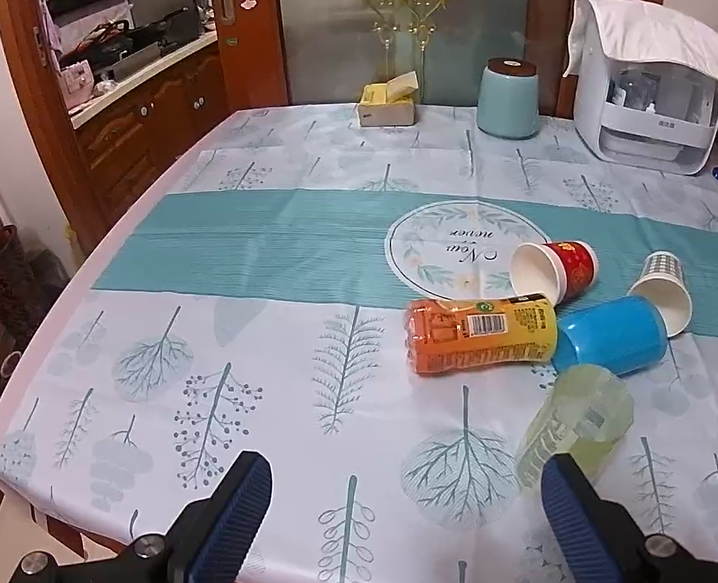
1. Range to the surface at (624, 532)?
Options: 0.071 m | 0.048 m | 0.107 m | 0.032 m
0.071 m
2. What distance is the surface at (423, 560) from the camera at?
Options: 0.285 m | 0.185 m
0.285 m
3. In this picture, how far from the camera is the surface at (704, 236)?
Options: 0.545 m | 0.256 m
0.545 m
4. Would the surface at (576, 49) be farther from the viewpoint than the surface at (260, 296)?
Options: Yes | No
Yes
